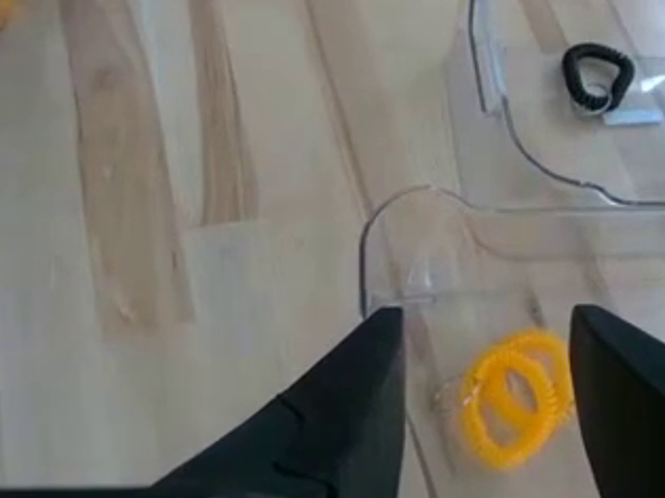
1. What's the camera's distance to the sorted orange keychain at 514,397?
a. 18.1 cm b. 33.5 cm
b.
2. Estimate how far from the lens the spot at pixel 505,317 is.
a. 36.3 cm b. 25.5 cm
a.
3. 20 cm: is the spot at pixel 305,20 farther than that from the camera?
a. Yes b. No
a.
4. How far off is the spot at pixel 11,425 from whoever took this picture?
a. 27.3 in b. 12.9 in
b.
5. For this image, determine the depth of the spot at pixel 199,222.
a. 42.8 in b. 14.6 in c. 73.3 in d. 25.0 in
b.
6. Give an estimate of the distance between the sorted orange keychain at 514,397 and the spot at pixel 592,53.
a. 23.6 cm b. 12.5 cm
a.
